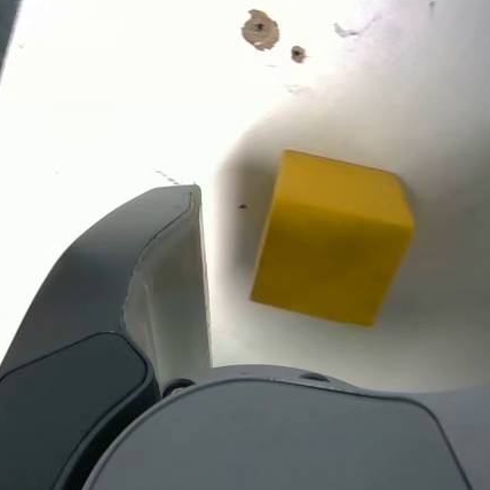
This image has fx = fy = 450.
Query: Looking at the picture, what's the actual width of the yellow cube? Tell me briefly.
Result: It measures about 4 centimeters.
